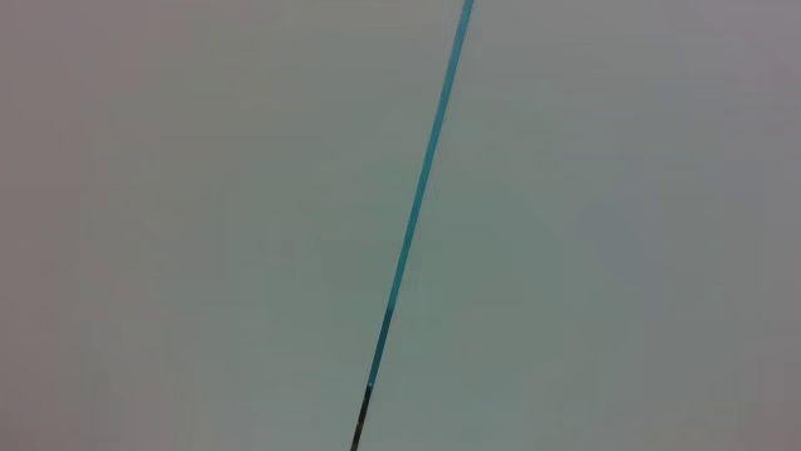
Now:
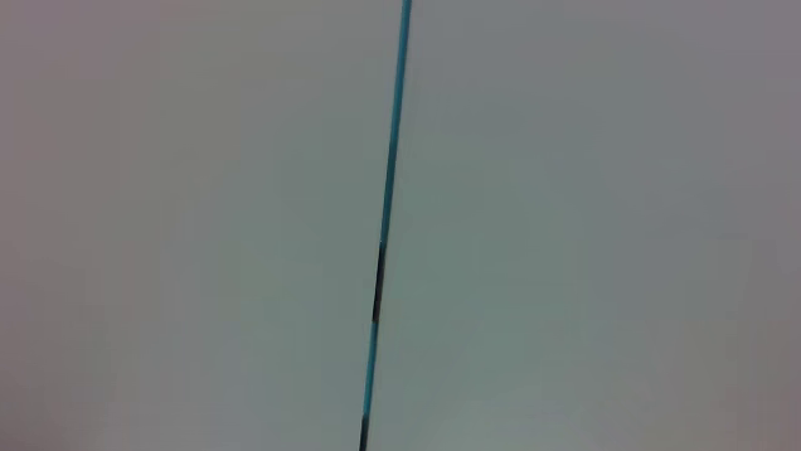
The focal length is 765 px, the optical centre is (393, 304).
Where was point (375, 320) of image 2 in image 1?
[354, 450]
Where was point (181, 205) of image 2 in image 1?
[207, 320]
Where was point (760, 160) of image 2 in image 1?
[711, 367]
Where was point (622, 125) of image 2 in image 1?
[590, 316]
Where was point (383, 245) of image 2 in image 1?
[371, 382]
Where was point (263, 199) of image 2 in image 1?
[276, 326]
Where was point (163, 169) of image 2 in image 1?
[199, 287]
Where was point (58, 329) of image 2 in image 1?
[78, 408]
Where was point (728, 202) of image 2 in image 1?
[681, 399]
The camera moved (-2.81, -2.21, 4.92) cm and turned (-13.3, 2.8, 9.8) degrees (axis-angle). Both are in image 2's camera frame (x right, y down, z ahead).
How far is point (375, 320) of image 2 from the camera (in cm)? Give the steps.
Match in image 1: (354, 450)
Lens distortion: small
Without the rotation = (354, 450) rotated by (13.3, -2.8, -9.8) degrees = (327, 279)
Shift in x = 327 - 375 = -48 px
Pixels from centre = 327 - 393 = -66 px
Depth = (focal length × move right - pixels from centre × move ahead) / shift = (765 × (-2.81) - (-66) × 4.92) / (-48) = (-2149.65 - (-324.72)) / (-48) = -1824.93 / (-48) = 38.0 cm
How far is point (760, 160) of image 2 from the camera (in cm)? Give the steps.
Match in image 1: (711, 367)
Lens distortion: small
Without the rotation = (711, 367) rotated by (13.3, -2.8, -9.8) degrees = (664, 138)
Shift in x = 664 - 760 = -96 px
Pixels from centre = 664 - 393 = 271 px
Depth = (focal length × move right - pixels from centre × move ahead) / shift = (765 × (-2.81) - 271 × 4.92) / (-96) = (-2149.65 - 1333.32) / (-96) = -3482.97 / (-96) = 36.3 cm
